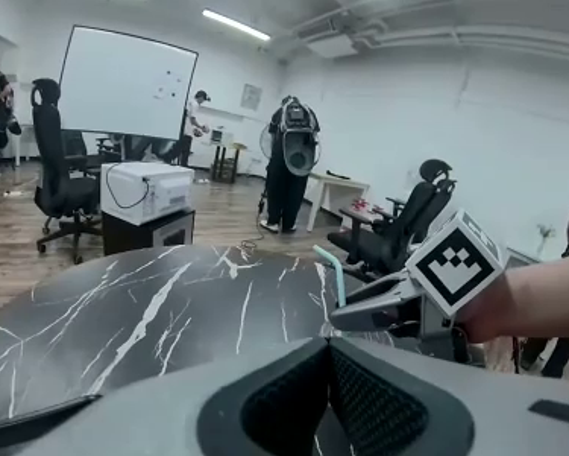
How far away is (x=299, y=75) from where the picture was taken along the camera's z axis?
188.51 inches

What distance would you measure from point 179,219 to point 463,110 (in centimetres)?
317.9

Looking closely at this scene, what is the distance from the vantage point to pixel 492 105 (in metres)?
1.778

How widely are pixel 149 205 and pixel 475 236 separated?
1.256 m

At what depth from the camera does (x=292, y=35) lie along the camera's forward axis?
11.751 feet

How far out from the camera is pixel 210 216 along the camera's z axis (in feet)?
9.216

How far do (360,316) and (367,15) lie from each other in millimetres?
4124

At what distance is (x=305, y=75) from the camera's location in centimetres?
460.1

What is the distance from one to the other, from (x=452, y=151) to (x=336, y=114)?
89.52 inches

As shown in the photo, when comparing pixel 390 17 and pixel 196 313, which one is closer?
pixel 196 313

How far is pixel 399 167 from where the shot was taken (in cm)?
285.0

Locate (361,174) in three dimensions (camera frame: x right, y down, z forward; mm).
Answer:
(1204, -860, 3406)

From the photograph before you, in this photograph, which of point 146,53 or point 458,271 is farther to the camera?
point 146,53

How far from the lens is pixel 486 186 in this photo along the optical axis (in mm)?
1919

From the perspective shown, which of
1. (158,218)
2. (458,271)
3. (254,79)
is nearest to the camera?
(458,271)

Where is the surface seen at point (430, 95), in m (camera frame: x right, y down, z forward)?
(1.893, -1.814, 2.414)

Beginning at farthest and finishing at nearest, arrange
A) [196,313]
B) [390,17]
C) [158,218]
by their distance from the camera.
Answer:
[390,17], [158,218], [196,313]

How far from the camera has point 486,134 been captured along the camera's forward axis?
1876mm

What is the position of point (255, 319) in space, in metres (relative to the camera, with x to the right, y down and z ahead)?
(-0.051, 0.152, 0.370)

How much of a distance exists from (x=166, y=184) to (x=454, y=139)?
2984 mm

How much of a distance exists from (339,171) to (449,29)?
103.65 inches

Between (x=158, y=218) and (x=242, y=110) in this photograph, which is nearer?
(x=158, y=218)

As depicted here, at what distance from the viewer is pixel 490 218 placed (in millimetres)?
1889
